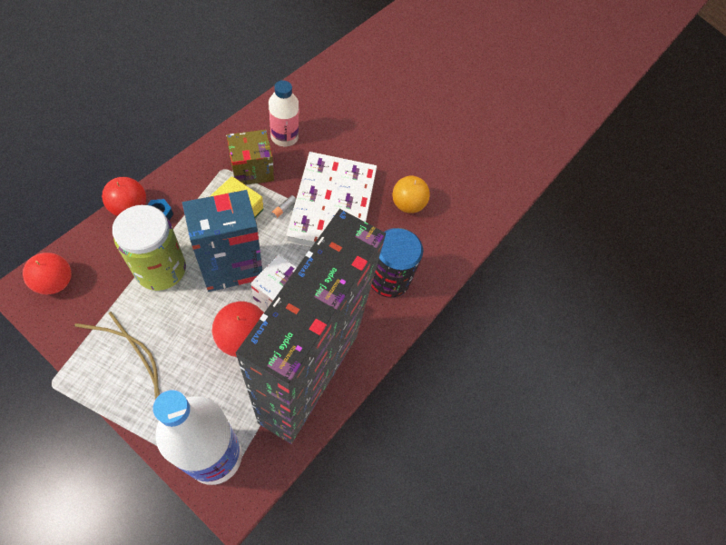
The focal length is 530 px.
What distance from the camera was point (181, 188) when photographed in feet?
3.126

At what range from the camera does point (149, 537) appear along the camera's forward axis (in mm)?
1473

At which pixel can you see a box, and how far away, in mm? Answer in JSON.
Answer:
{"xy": [250, 156], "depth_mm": 914}

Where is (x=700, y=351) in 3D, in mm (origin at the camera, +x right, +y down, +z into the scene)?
(1215, 283, 1926)

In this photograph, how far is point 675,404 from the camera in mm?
1822

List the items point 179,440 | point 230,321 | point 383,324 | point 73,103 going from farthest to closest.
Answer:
point 73,103
point 383,324
point 230,321
point 179,440

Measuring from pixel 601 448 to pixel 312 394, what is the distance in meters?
1.381

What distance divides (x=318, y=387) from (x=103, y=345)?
345mm

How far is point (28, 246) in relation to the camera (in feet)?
5.988

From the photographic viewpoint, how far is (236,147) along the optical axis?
0.920m

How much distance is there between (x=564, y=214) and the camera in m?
2.140

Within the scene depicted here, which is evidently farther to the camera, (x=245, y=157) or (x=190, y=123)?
(x=190, y=123)

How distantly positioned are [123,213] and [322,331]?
1.368 feet

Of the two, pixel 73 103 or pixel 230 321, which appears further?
pixel 73 103

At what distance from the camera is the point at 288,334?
510 mm

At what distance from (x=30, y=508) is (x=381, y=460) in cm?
99.0

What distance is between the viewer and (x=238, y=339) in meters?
0.765

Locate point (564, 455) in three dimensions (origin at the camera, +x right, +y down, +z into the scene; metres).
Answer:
(0.640, 0.582, 1.701)

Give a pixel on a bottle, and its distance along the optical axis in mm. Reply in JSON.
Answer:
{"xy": [283, 114], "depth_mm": 946}
